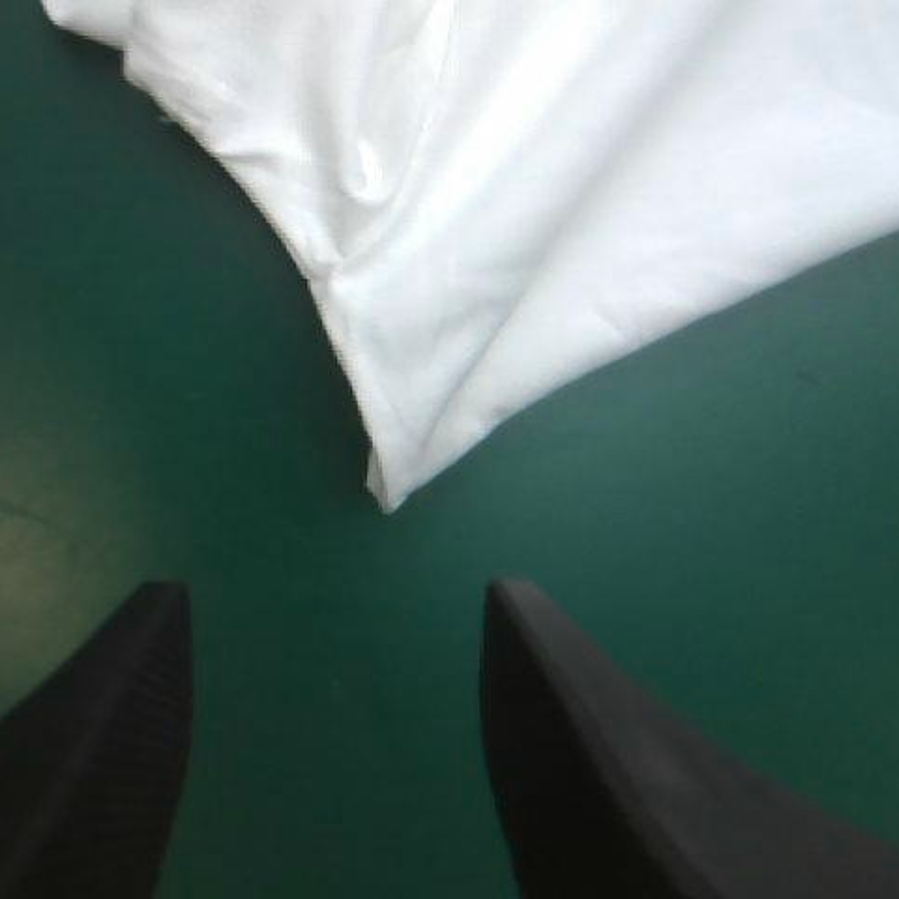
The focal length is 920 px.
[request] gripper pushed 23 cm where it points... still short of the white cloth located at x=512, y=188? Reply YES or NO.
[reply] NO.
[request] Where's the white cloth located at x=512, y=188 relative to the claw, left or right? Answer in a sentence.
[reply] Compared with the jaws, the white cloth located at x=512, y=188 is off to the right.
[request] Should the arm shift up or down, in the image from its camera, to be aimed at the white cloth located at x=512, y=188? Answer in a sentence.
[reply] Aiming the end effector at the white cloth located at x=512, y=188 requires, in the camera image, a move up.
